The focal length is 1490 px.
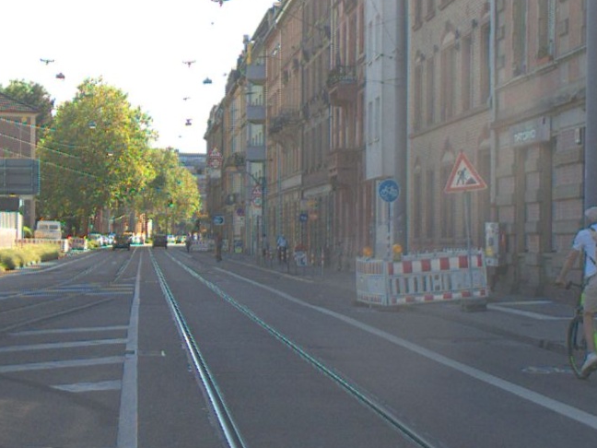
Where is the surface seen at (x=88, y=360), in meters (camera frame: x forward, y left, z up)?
(17.44, 2.47, -1.54)

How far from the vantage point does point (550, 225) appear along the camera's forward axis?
33620 mm

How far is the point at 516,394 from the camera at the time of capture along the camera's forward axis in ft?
48.5

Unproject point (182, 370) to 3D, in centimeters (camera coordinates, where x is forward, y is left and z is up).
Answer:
(1658, 129, -155)

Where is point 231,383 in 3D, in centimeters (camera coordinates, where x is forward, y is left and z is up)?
(1516, 68, -155)

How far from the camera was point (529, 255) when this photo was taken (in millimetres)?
34311

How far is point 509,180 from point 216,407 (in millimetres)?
24142

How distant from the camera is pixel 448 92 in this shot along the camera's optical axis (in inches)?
1724

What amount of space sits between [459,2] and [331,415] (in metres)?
30.7

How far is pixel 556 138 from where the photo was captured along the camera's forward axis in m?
33.1

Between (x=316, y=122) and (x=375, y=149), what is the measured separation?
23.1 metres

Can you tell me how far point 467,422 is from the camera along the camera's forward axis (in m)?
12.4

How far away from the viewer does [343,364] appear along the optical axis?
17.6 metres

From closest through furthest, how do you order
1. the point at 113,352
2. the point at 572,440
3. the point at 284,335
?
the point at 572,440, the point at 113,352, the point at 284,335

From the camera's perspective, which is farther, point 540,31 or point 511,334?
point 540,31

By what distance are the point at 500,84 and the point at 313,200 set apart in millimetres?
39114

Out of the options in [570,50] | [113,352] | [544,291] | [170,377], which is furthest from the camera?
[544,291]

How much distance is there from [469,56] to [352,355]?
23.5 metres

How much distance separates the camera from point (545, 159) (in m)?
33.6

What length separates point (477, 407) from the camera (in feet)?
44.1

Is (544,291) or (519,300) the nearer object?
(519,300)

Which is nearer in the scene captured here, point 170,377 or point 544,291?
point 170,377

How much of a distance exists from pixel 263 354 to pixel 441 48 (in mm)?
26787
